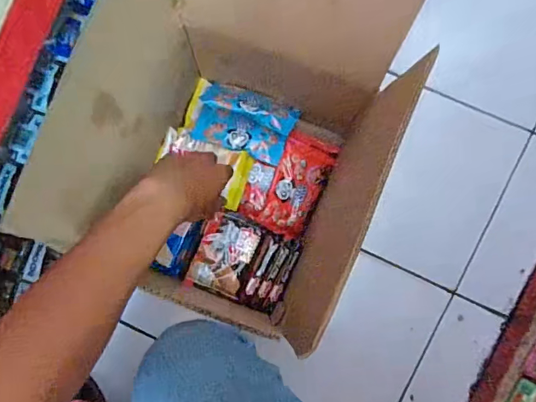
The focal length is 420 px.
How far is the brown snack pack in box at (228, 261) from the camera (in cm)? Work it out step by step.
Opposite edges: (239, 217), (209, 291)
Physical size ≈ 12.8 cm
Size in pixels = √((239 − 209)² + (291 − 217)²) = 80 px
Distance from the camera = focal length × physical size ÷ size in pixels = 420 × 12.8 ÷ 80 = 67.2 cm
